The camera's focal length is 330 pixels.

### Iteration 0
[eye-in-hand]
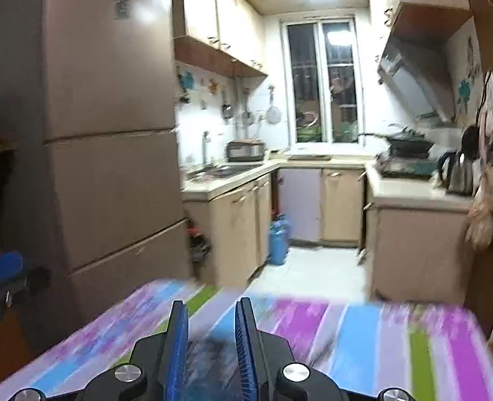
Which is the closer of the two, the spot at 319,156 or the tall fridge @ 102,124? The tall fridge @ 102,124.
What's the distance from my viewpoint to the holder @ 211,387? 34.5 cm.

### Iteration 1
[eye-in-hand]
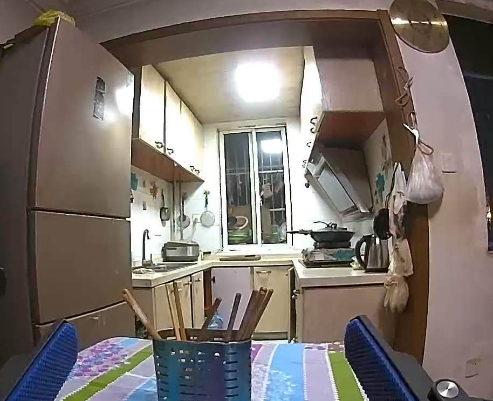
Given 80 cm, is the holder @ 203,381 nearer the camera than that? Yes.
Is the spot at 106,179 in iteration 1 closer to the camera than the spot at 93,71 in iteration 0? No.

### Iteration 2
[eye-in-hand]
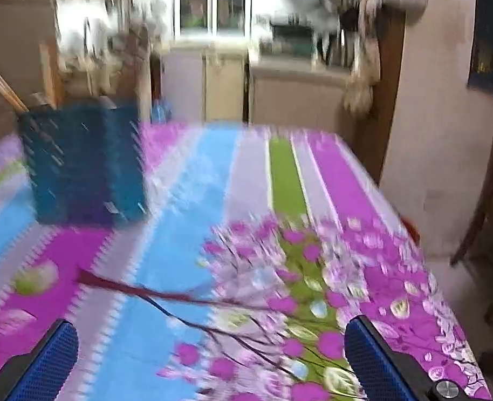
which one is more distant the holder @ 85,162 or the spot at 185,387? The holder @ 85,162.
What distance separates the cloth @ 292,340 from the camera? 22.4 cm.
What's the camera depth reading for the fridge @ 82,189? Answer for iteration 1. 105.6 cm.
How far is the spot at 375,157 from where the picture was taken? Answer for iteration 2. 137.5 cm.
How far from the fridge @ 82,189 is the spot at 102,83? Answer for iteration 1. 45.7 cm.
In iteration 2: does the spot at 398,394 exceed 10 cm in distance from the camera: No.
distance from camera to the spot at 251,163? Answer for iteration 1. 380.7 cm.
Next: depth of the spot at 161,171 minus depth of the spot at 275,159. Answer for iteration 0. -200.0 cm.
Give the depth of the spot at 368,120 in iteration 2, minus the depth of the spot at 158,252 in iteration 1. -175.2 cm.
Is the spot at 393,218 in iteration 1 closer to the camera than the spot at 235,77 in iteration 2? Yes.
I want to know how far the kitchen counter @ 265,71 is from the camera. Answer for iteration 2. 143.1 cm.
